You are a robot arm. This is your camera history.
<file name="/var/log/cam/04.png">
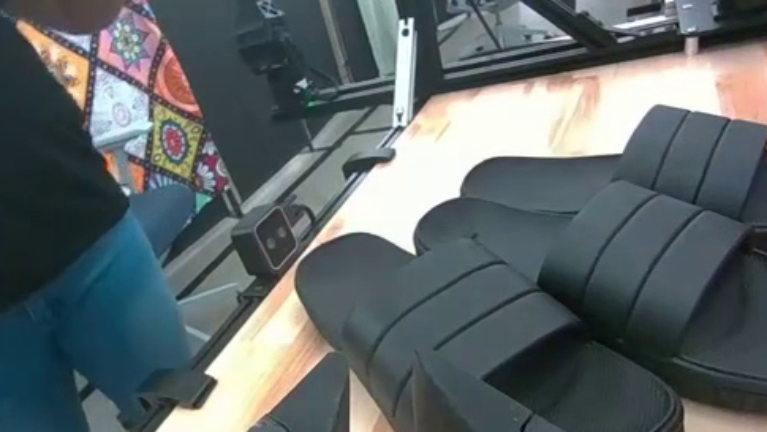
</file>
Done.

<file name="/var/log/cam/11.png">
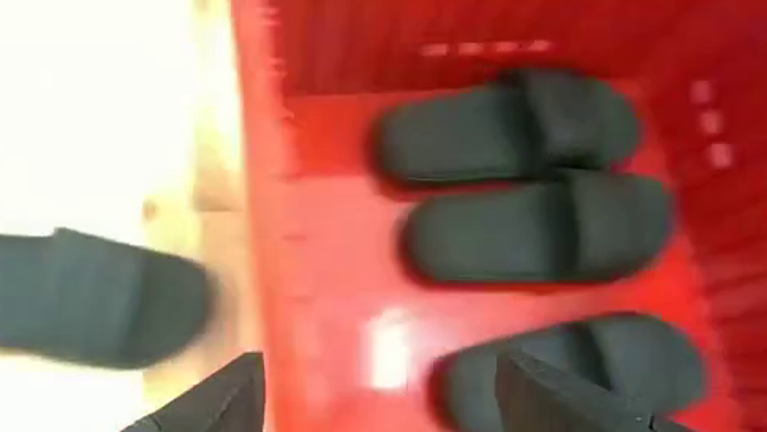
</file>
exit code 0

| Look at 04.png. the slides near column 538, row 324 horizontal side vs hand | Right. |
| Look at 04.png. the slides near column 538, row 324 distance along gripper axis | 11.2cm. |
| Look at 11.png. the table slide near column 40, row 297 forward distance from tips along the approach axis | 21.9cm. |
